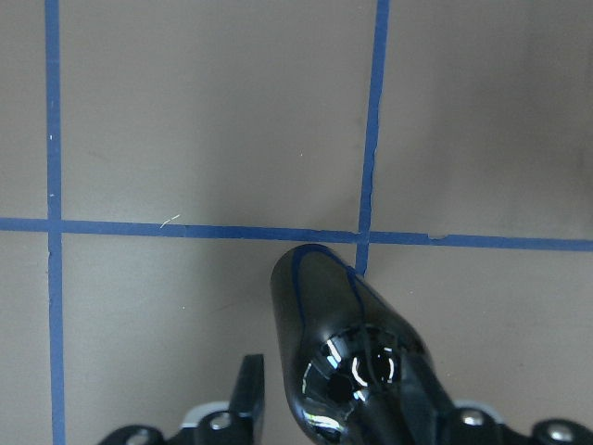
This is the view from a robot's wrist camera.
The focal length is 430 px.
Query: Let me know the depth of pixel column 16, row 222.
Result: 32.5 cm
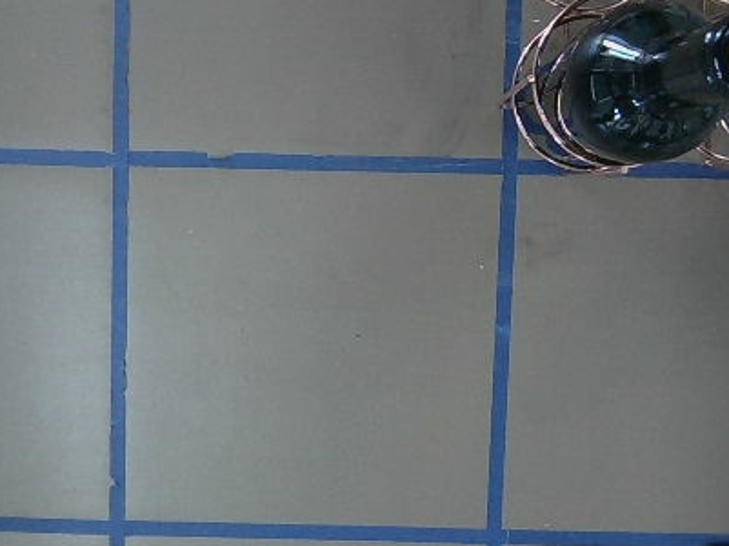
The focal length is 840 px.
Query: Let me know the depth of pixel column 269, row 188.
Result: 52.9 cm
